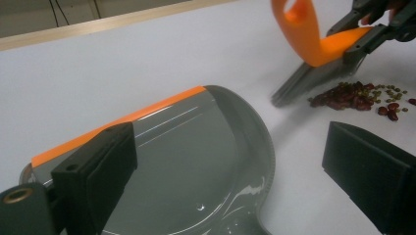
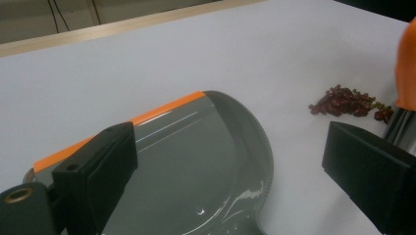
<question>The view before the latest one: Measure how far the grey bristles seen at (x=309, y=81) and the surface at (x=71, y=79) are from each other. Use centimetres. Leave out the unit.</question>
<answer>27.8</answer>
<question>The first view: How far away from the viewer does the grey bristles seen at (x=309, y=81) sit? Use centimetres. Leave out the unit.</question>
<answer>23.4</answer>
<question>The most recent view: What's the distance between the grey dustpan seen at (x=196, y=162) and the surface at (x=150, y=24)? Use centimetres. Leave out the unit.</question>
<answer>35.6</answer>
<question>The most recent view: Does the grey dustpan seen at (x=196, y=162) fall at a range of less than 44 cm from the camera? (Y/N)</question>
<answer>Y</answer>
